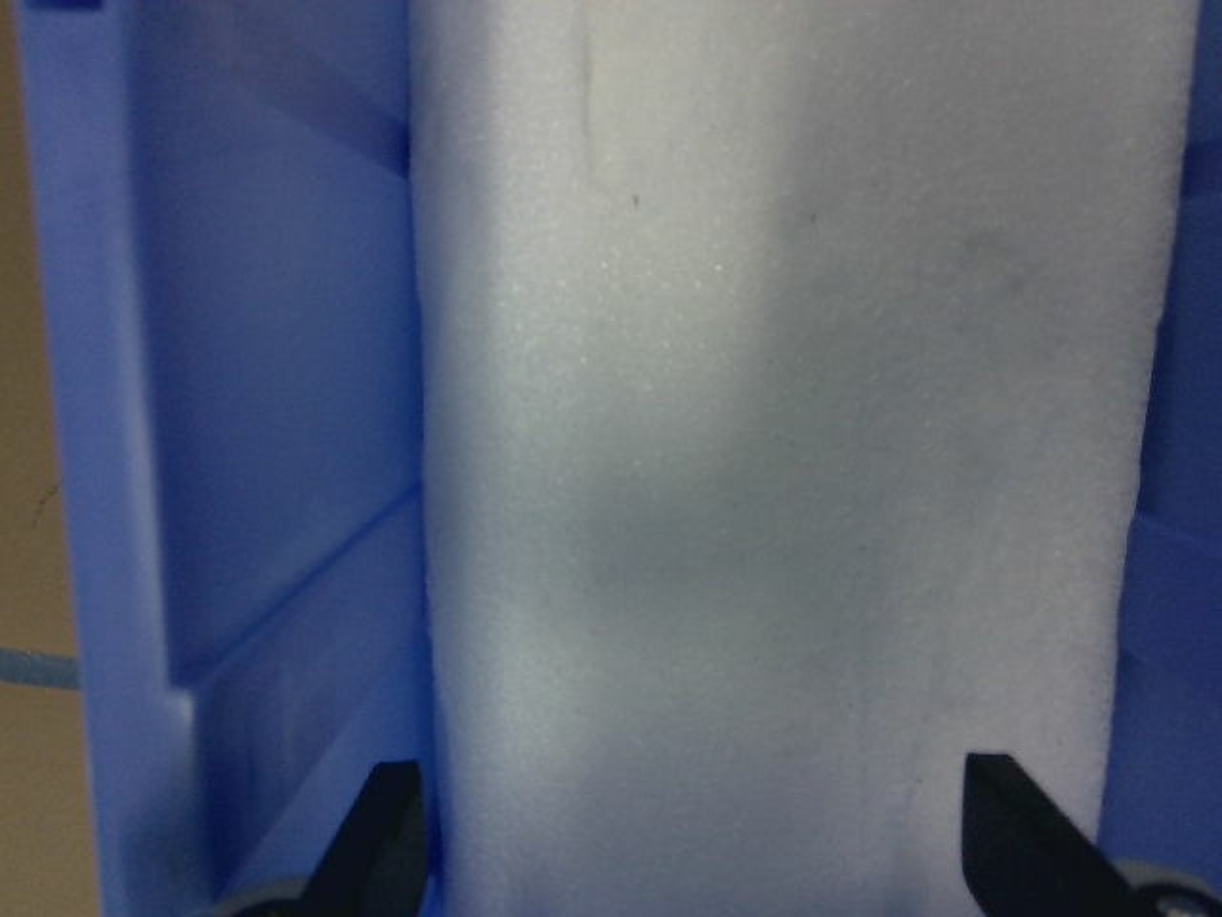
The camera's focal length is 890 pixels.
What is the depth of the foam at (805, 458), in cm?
21.1
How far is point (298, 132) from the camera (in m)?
0.145
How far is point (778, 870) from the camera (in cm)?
22.3
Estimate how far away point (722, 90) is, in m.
0.199
